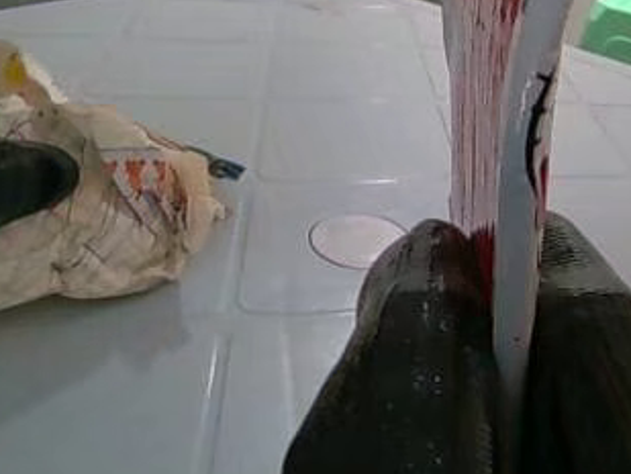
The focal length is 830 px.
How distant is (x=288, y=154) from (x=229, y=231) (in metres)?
0.09

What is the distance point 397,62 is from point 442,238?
563 millimetres

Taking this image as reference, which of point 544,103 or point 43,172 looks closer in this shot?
point 544,103

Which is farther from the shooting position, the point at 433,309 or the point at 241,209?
the point at 241,209

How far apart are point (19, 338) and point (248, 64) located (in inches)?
12.93

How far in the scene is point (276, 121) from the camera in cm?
50.0

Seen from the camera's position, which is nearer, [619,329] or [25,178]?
[619,329]

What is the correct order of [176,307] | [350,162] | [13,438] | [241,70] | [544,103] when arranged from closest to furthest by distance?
1. [544,103]
2. [13,438]
3. [176,307]
4. [350,162]
5. [241,70]

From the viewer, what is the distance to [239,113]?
1.659ft

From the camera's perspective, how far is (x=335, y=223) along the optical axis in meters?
0.39

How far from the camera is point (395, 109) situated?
535 mm

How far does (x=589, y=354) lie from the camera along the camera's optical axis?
63mm

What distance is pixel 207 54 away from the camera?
600 millimetres

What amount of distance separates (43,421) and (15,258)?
0.191 feet

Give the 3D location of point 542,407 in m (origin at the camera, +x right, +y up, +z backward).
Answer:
(0.018, -0.013, -0.064)

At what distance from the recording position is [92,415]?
273 millimetres

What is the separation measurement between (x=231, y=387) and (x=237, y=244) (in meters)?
0.09

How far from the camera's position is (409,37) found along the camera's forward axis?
69.5 cm

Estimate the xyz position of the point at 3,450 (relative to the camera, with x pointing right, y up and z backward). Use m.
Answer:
(-0.091, -0.062, -0.259)

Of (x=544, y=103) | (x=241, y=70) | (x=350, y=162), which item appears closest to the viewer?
(x=544, y=103)

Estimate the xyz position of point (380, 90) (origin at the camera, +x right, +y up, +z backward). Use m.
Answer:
(0.045, 0.100, -0.564)

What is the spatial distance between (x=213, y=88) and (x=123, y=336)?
0.27 m

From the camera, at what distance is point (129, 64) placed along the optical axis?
56.6 cm
